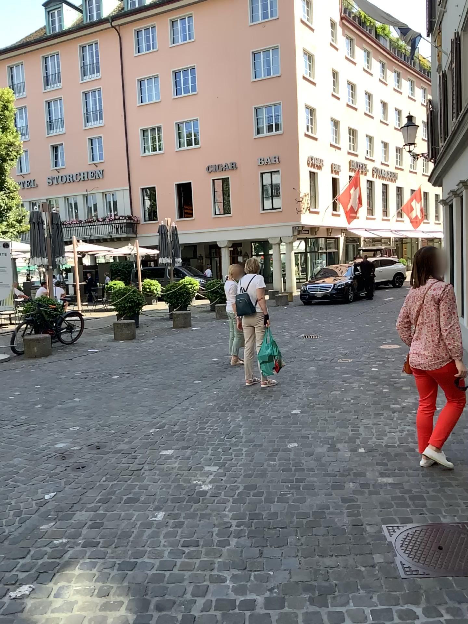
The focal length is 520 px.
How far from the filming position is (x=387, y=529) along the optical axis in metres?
2.96

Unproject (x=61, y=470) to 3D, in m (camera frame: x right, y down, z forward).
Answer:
(-1.39, 1.28, 4.16)

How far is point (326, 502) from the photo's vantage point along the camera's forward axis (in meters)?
3.35

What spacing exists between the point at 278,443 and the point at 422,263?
1.96m

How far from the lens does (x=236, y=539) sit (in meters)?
2.97

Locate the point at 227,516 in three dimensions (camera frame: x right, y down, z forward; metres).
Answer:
(-0.05, 1.29, 3.24)

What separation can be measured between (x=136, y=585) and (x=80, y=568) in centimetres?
37

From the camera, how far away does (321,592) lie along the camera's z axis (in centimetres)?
245

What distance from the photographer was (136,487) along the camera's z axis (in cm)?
375

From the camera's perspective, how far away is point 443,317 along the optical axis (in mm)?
3561

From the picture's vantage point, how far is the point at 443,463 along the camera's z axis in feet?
12.2

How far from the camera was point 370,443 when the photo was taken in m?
4.34

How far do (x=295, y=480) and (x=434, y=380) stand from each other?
4.02ft

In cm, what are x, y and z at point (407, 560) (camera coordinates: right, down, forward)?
(88, 127, 265)

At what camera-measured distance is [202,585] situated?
258 centimetres
